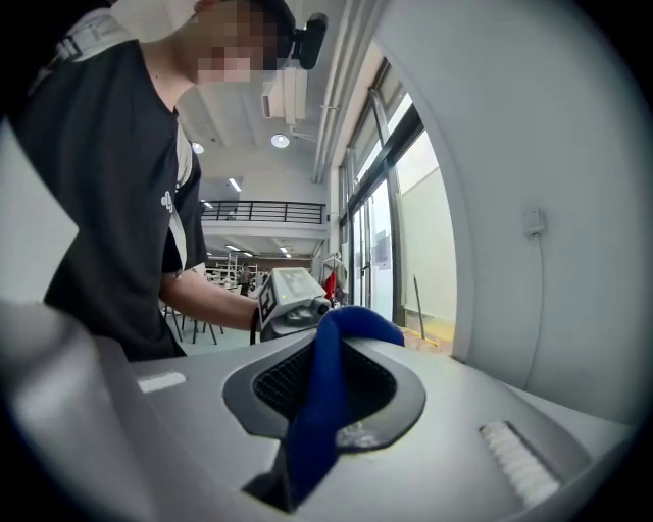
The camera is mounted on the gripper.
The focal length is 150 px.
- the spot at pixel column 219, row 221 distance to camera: 4.50 metres
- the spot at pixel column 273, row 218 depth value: 5.00 metres
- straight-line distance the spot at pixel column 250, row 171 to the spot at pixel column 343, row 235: 3.72 metres
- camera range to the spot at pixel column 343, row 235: 4.04 metres
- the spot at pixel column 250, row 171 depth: 4.37 metres
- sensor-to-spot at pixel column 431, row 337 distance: 1.05 metres
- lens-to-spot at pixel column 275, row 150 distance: 4.48 metres
